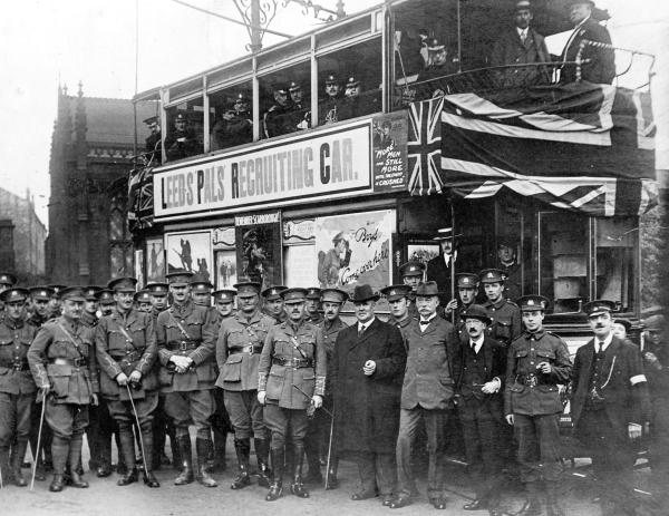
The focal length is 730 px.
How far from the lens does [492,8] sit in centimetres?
822

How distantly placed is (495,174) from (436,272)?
1.56 meters

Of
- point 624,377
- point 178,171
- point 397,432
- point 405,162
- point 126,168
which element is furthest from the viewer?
point 126,168

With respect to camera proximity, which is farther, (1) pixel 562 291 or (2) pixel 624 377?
(1) pixel 562 291

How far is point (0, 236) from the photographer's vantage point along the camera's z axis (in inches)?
1104

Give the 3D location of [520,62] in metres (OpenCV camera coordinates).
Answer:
(2.03, -2.13, 7.92)

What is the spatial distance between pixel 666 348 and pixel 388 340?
268cm

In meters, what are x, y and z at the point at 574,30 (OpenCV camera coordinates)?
(2.50, -2.37, 7.56)

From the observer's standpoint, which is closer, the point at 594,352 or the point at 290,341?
the point at 594,352

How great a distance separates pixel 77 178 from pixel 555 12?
2181 centimetres

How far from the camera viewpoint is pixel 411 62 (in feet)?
28.9

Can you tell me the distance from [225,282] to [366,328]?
4952mm

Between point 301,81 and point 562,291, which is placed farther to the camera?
point 301,81

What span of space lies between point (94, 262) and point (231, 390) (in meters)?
21.5

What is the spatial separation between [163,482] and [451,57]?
5897 mm

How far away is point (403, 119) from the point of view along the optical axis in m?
7.83

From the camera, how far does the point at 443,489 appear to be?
20.1 feet

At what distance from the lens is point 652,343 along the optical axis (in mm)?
7113

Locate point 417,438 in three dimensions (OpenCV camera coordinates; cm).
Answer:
(79, 171, 689)

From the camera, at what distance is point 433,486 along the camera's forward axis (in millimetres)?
6008

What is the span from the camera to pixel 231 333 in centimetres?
698

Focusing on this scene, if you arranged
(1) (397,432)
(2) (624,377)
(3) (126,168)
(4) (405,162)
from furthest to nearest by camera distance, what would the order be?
(3) (126,168), (4) (405,162), (1) (397,432), (2) (624,377)

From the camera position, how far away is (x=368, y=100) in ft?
28.7
